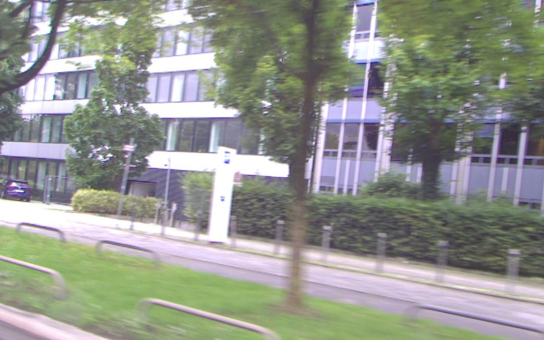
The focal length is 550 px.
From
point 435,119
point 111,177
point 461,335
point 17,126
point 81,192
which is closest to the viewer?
point 461,335

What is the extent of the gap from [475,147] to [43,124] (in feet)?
119

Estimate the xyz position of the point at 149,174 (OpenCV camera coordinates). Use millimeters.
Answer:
(-8568, 400, 39754)

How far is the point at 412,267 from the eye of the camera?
1645 cm

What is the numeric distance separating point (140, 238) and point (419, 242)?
8.76 meters

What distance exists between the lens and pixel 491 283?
44.1 ft

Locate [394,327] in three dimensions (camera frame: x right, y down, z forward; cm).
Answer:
(155, 192, 674)

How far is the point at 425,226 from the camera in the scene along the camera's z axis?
17.2m

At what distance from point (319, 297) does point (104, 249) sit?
635cm

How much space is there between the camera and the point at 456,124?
71.8 feet

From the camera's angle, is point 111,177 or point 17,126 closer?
point 111,177

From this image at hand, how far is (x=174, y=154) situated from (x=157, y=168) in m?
1.87

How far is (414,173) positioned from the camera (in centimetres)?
2425

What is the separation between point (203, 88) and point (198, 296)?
55.3 feet

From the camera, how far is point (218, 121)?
36.1 m

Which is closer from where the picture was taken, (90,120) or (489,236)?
(489,236)

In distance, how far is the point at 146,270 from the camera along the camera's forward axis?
9775 mm

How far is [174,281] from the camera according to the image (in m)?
8.97

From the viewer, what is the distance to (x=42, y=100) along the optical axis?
5473 cm

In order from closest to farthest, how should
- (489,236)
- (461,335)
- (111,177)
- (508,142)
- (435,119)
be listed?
(461,335) → (489,236) → (435,119) → (508,142) → (111,177)

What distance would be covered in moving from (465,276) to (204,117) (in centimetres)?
2493

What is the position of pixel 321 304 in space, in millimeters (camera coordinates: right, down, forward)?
(714, 1849, 7729)

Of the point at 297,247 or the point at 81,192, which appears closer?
the point at 297,247
